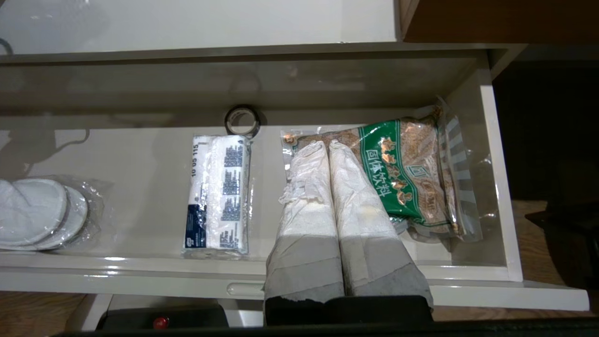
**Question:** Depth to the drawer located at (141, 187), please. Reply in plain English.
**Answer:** 20.7 in, roughly.

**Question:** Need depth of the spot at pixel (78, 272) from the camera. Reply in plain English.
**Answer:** Close to 13.9 in.

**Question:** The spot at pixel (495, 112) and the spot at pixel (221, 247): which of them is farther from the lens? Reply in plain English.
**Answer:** The farther one is the spot at pixel (221, 247).

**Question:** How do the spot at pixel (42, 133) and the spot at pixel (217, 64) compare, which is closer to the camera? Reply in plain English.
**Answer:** Closer: the spot at pixel (217, 64)

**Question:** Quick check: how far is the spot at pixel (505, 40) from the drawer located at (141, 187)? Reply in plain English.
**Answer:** Looks like 22.4 in.

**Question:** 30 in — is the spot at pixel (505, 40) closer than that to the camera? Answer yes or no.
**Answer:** Yes.

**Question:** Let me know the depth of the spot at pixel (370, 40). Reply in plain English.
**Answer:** Somewhere near 13.3 in.

